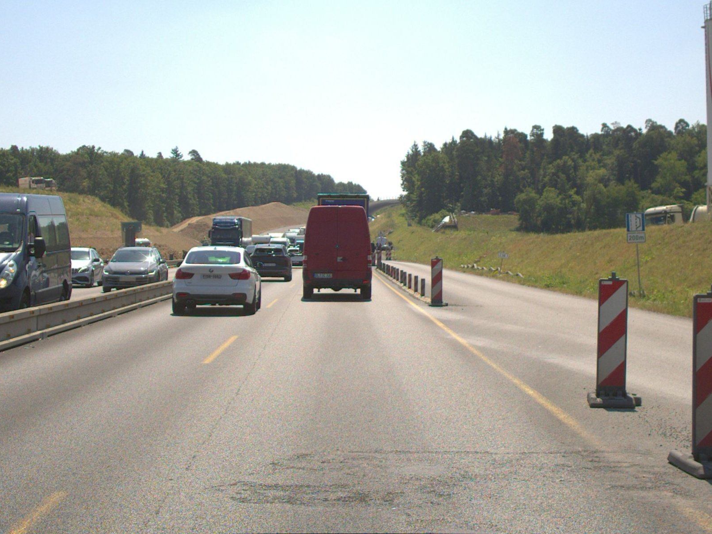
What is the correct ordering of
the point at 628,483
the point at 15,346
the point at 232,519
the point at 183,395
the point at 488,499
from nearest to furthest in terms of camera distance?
the point at 232,519
the point at 488,499
the point at 628,483
the point at 183,395
the point at 15,346

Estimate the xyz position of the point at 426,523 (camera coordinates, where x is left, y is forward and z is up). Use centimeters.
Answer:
(-39, 846, -141)

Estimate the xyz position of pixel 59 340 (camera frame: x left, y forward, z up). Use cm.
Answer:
(469, 2405, -115)

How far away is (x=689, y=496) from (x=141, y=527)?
3.45 m

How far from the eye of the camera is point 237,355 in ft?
68.5

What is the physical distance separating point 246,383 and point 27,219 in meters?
11.9

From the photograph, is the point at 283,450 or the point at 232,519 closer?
the point at 232,519

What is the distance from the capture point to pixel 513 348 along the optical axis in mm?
22849

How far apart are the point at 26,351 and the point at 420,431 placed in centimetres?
1005

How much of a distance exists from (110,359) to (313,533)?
12.1m

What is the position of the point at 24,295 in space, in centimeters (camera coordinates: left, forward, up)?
(570, 2617, -48)

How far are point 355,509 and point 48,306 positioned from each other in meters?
18.9

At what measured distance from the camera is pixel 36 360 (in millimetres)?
19561

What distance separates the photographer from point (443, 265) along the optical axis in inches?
1522

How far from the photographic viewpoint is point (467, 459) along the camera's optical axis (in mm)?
11036

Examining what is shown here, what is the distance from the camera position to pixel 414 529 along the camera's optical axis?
833 cm

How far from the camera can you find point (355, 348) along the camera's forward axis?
2236cm

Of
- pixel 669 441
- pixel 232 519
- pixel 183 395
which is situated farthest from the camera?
pixel 183 395

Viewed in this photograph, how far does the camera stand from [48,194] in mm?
28971

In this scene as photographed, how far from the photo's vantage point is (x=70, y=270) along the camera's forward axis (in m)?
28.9

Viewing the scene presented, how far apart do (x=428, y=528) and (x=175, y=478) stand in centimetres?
229

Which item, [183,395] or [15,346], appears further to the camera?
[15,346]
